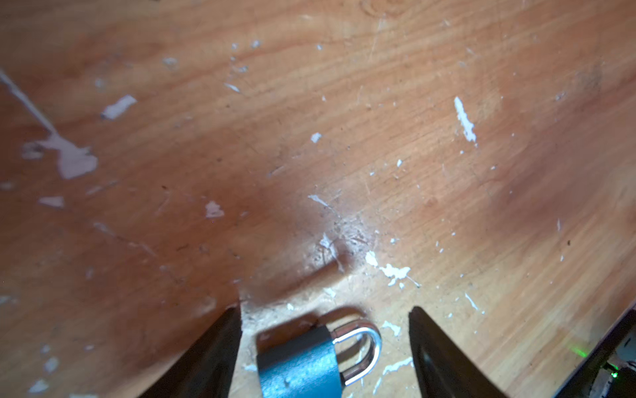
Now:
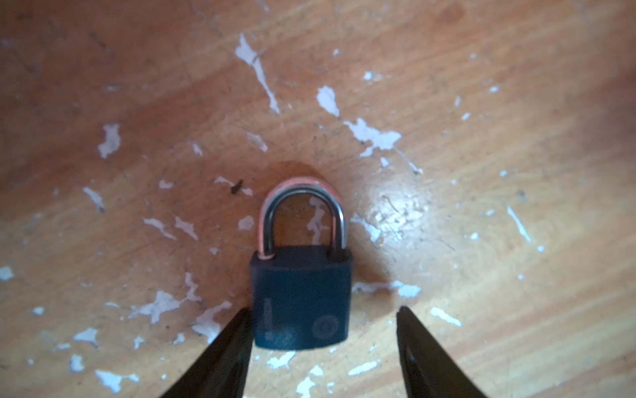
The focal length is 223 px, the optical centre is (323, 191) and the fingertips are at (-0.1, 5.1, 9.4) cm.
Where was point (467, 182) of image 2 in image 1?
[444, 285]
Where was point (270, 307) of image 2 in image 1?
out of view
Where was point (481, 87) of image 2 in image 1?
[447, 234]
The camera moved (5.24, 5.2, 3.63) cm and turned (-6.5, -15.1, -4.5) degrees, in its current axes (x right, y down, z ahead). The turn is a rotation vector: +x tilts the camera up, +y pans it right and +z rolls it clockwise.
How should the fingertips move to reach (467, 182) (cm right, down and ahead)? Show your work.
Match in image 1: (444, 285)
Lens distortion: small, but non-square pixels can throw off triangulation
Depth by eye ≈ 8.9 cm
Right of the camera = (x - centre x) · depth / focal length = (467 - 323) · 8.9 / 223 = 5.7 cm
Down from the camera = (y - centre y) · depth / focal length = (182 - 191) · 8.9 / 223 = -0.4 cm
From the fingertips = (right, down, depth) - fingertips = (5.7, -0.4, 8.9) - (-0.1, 5.1, 9.4) = (5.8, -5.5, -0.5) cm
Between the fingers? no
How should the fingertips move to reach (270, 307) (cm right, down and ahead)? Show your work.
Match in image 1: out of view, so can't triangulate
Depth by eye ≈ 8.0 cm
Right of the camera ≈ -1.9 cm
Down from the camera ≈ 3.9 cm
From the fingertips = (right, down, depth) - fingertips = (-1.9, 3.9, 8.0) - (-0.1, 5.1, 9.4) = (-1.8, -1.2, -1.4) cm
Between the fingers? maybe
